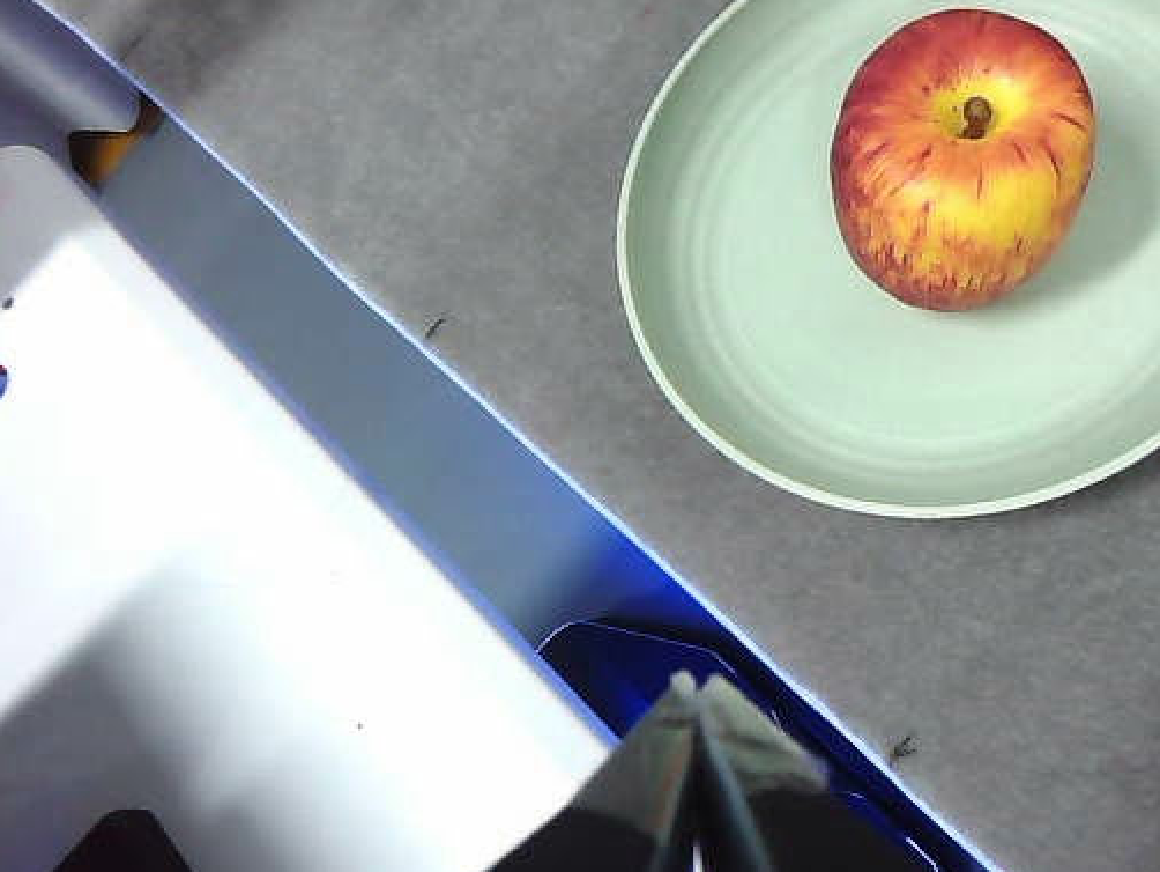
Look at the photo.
To fit around the apple @ [967, 130], the fingers should spread 6.6 centimetres.
For the plate @ [870, 403] versus the apple @ [967, 130], closer to the camera is the apple.
